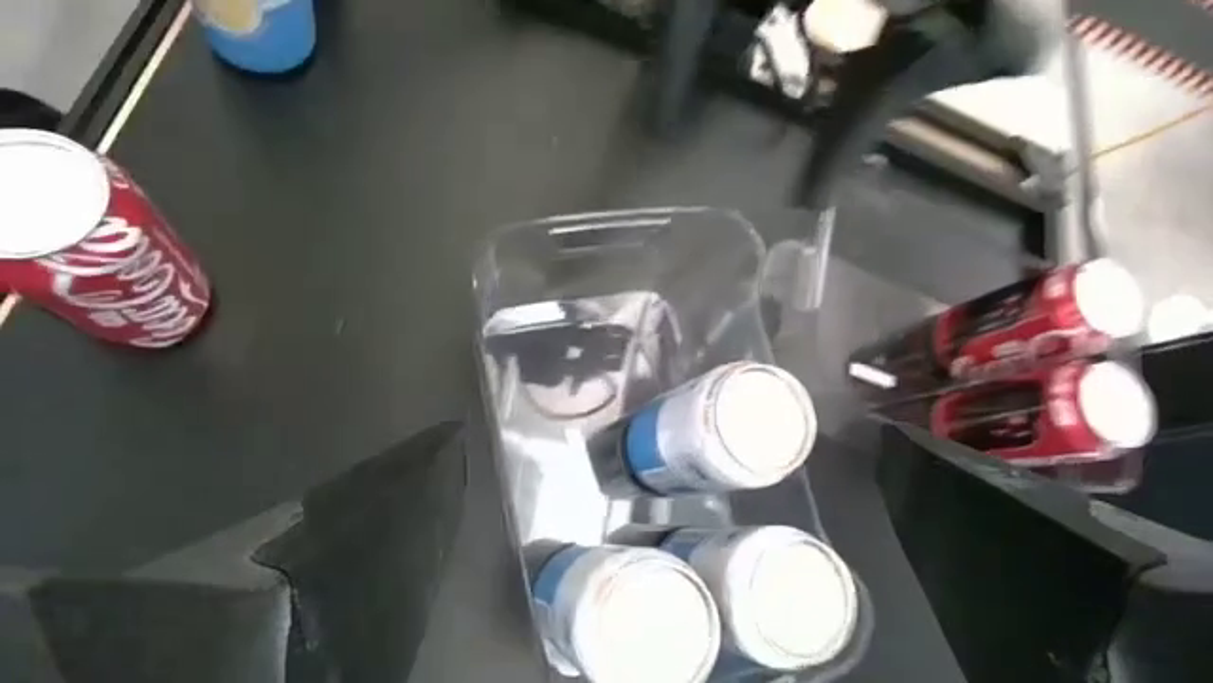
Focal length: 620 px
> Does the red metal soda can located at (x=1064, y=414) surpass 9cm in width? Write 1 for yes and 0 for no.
0
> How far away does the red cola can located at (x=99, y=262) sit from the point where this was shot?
Maybe 24.7cm.
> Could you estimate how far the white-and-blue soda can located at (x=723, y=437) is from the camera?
Looks like 30.2cm.
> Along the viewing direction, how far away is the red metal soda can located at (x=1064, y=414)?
Depth: 38.8cm.
